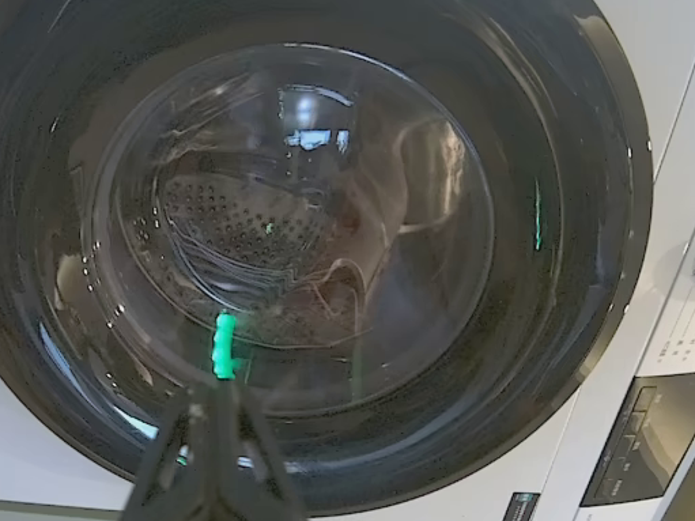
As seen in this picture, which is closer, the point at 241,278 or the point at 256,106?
the point at 256,106

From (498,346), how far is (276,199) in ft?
0.618

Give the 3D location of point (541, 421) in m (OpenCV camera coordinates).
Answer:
(0.141, 0.120, 0.518)

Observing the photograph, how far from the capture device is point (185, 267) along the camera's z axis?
50.9cm

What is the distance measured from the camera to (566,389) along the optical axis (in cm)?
50.2

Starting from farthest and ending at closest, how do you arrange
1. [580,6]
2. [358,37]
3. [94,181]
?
[94,181] > [358,37] > [580,6]

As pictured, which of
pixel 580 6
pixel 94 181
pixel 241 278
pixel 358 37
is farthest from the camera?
pixel 241 278

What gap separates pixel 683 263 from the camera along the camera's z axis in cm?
49.1

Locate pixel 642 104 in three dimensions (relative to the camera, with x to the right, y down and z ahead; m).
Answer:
(0.162, -0.087, 0.413)

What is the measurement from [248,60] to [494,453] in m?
0.342

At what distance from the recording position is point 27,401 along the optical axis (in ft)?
1.650

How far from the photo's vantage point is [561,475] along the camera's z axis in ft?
1.947

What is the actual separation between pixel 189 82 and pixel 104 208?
4.40 inches

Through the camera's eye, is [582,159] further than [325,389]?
No

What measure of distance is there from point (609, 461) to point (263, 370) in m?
0.298

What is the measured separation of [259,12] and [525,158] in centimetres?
18.3

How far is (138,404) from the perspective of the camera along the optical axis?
51.8cm

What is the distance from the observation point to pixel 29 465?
0.593 meters

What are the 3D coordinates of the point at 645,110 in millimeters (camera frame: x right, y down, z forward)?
(164, -83, 415)

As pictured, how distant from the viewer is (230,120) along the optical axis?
0.459 m

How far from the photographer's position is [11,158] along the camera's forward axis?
42.0 cm

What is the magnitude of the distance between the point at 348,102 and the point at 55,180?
0.205m

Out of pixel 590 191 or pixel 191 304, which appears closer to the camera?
pixel 590 191
